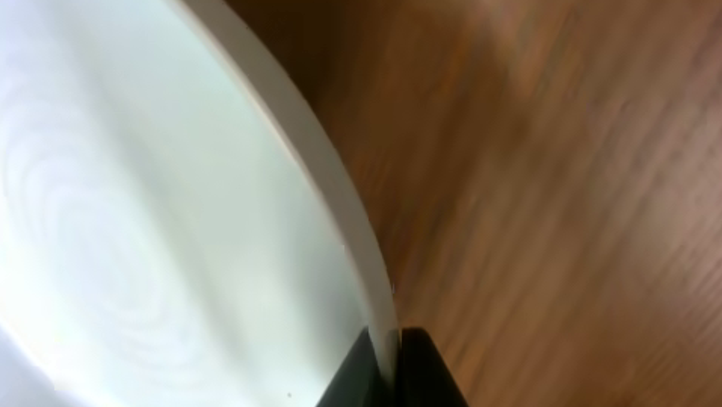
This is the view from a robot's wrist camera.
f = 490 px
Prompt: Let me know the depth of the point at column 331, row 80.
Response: Estimated at 6.9 inches.

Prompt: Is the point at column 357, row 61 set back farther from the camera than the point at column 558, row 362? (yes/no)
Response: No.

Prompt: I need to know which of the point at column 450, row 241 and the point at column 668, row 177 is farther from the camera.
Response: The point at column 450, row 241 is deeper.

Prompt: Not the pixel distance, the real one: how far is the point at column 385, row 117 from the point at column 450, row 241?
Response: About 2.1 inches apart.

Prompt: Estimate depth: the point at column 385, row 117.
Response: Roughly 6.9 inches.

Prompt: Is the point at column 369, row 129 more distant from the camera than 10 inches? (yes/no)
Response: No.

